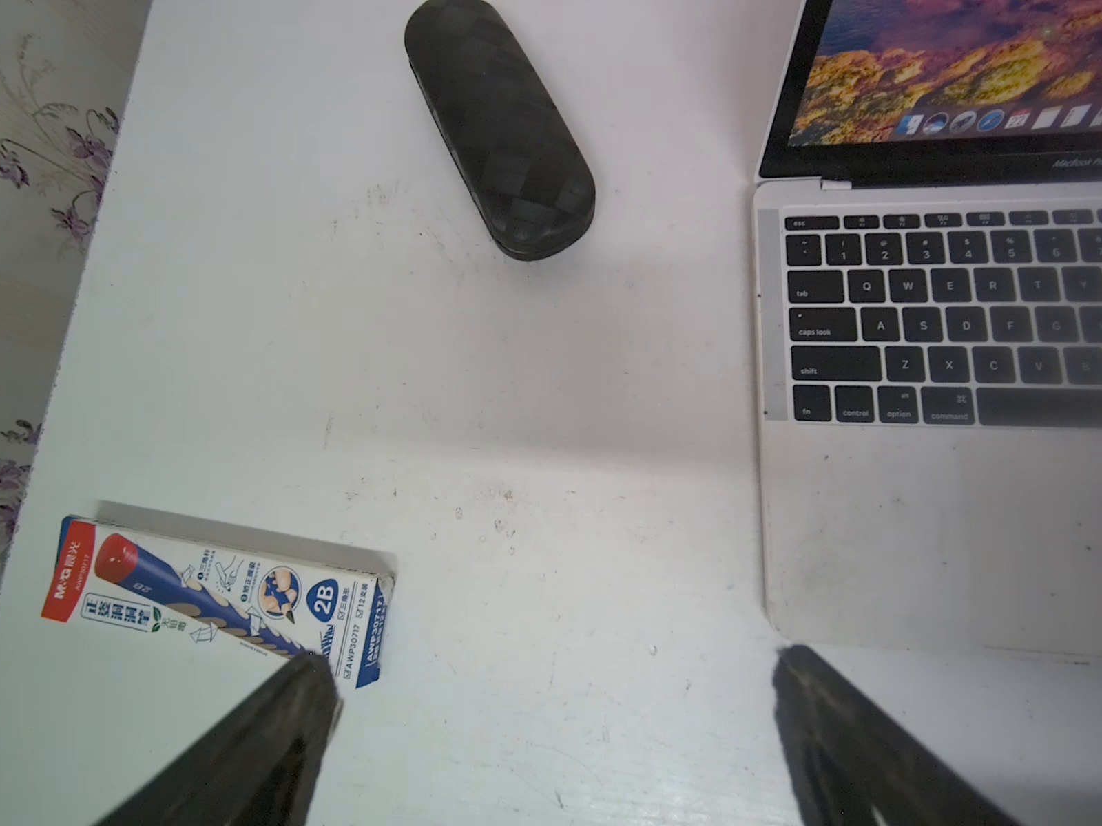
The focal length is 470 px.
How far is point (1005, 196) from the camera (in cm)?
22.9
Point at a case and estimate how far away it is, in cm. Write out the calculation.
Pixel: (499, 129)
Endpoints: (448, 148), (551, 97)
Apparent span = sqrt((551 - 448)^2 + (148 - 97)^2) = 115 px
True span: about 6.0 cm
Depth = focal length * true span / apparent span = 470 * 6.0 / 115 = 24.5 cm
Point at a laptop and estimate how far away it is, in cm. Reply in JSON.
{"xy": [974, 543], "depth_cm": 20.6}
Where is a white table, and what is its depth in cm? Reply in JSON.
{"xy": [474, 428], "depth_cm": 25.0}
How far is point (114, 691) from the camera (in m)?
0.248
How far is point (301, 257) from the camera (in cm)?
28.4
